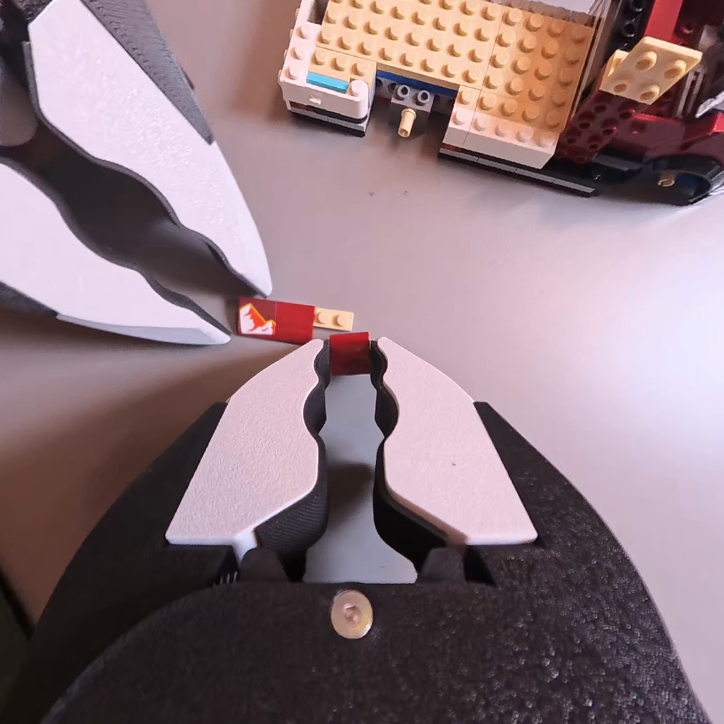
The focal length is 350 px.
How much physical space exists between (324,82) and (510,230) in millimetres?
94

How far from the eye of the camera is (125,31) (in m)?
0.088

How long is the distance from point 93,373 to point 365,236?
135 millimetres

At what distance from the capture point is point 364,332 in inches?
5.69

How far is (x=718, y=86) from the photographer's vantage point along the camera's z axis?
0.114 m

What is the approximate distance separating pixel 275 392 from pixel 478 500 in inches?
2.28

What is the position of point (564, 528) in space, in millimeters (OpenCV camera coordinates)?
(37, 30, 66)

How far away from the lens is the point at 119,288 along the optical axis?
111mm

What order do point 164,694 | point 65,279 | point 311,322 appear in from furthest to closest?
point 311,322 → point 65,279 → point 164,694

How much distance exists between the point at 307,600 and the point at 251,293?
129 millimetres

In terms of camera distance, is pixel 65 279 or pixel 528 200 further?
pixel 528 200

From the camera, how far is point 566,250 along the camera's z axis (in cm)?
15.3

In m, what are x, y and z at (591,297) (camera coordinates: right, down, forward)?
(0.096, -0.028, 0.153)

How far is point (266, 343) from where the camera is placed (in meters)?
0.154

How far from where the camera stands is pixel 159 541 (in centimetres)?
6.1

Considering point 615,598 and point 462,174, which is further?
point 462,174

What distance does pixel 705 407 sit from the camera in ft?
0.498

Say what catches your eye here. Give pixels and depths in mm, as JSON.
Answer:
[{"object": "red-and-tan strip", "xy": [295, 318], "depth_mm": 150}, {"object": "partly built model", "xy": [455, 35], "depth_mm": 135}, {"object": "grey desk", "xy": [524, 309], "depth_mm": 153}, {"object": "small red tile", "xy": [349, 354], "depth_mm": 142}]
